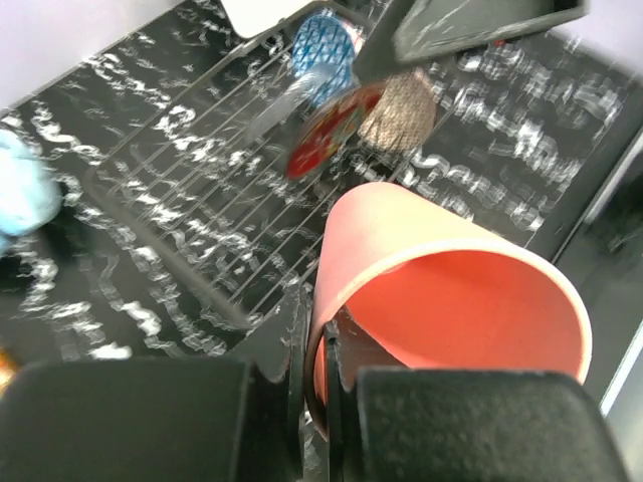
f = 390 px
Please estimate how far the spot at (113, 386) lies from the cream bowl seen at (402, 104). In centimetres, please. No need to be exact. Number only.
54
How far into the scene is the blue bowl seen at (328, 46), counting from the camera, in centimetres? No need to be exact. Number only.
51
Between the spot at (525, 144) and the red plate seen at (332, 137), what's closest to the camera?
red plate seen at (332, 137)
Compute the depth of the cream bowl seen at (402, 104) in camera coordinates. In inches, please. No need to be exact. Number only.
20
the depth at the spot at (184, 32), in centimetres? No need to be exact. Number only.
66
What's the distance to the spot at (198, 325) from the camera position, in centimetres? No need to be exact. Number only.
46
